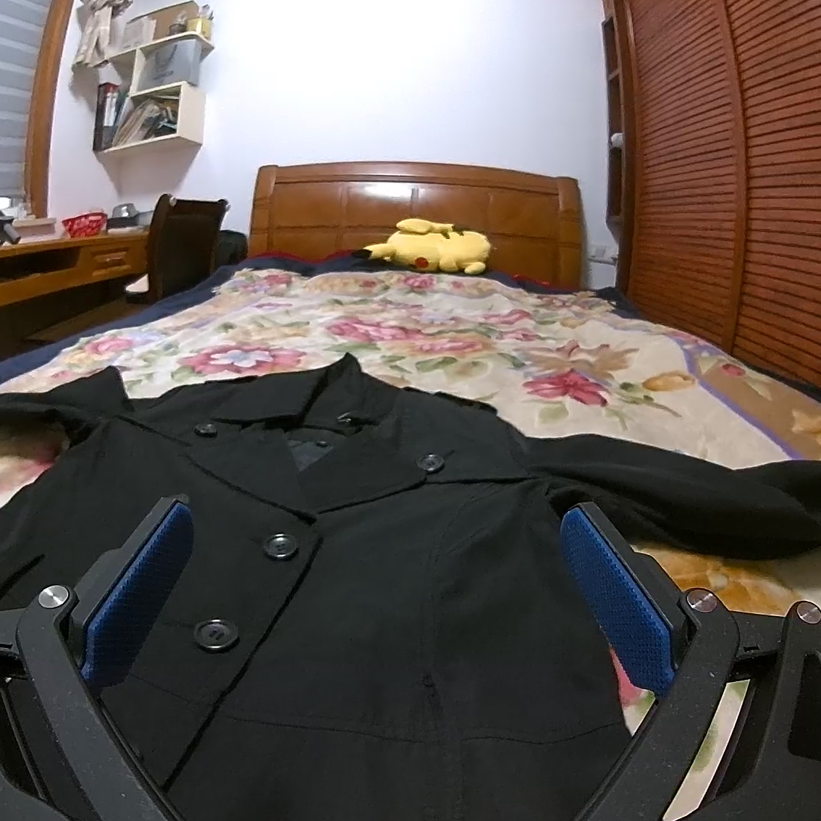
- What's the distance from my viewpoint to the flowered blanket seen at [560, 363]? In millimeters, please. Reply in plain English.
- From where the picture was taken, the flowered blanket seen at [560, 363] is about 738 millimeters away.
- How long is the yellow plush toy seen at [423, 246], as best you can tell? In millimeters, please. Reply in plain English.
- In real life, the yellow plush toy seen at [423, 246] is about 388 millimeters long.
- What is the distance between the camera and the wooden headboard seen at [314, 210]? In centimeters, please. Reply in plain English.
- From where the picture was taken, the wooden headboard seen at [314, 210] is about 187 centimeters away.
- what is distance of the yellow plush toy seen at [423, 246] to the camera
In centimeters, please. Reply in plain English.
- In this image, the depth of the yellow plush toy seen at [423, 246] is roughly 164 centimeters.
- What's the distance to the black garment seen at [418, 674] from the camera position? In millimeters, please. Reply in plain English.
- From the lens, the black garment seen at [418, 674] is about 176 millimeters away.
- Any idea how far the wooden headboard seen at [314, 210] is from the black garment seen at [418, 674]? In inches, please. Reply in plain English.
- The real-world distance between the wooden headboard seen at [314, 210] and the black garment seen at [418, 674] is approximately 76 inches.
